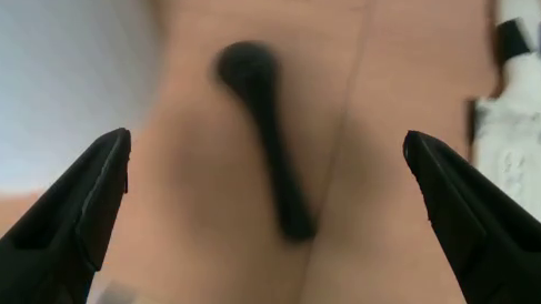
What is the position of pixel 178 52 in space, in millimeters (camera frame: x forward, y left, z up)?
(249, 65, 70)

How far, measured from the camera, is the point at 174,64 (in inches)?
9.63

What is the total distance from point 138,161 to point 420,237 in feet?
0.560

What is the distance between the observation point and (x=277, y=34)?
0.264 m

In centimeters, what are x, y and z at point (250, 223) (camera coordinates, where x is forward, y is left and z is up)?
(20.5, 1.2, -4.1)

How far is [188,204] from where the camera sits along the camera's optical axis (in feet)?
0.678

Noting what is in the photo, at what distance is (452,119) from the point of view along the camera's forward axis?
25.3 centimetres

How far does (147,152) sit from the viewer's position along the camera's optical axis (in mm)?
217

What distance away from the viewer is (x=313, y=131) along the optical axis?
0.776 ft

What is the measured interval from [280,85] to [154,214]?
118 millimetres

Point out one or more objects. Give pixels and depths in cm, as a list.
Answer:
- knife (517,118): 24.0 cm
- spoon (267,133): 22.3 cm

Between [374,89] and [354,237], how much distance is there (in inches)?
4.35

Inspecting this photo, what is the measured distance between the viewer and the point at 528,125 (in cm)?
23.8

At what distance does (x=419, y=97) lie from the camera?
0.859 ft

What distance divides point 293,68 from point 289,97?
2.5cm

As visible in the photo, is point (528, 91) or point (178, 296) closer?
point (178, 296)

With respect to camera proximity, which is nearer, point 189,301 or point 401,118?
point 189,301
